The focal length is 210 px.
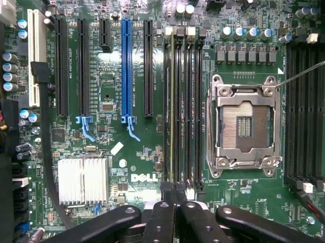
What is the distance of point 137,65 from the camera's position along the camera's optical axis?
0.204 m

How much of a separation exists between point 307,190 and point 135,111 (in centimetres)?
18.1

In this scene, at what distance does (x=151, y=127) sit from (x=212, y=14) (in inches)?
5.01

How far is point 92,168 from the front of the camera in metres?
0.196

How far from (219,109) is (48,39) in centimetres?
17.7

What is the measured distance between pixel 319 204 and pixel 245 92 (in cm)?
14.4

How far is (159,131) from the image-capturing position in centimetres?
20.6

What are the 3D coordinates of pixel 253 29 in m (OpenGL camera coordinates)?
(0.087, 0.088, -0.203)

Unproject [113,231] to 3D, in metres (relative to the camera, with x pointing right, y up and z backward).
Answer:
(-0.021, -0.047, -0.087)

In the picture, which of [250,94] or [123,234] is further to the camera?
[250,94]

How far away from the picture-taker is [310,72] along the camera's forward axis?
213 millimetres

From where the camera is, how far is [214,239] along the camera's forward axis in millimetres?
76

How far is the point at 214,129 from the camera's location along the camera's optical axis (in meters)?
0.208

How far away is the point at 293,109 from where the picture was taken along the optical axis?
21.3 cm

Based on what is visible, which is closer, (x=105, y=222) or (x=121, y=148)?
(x=105, y=222)

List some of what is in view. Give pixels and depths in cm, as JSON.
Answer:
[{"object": "empty processor socket", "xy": [245, 125], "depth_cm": 21.0}]

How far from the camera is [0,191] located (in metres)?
0.161

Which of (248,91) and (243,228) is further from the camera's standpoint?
(248,91)
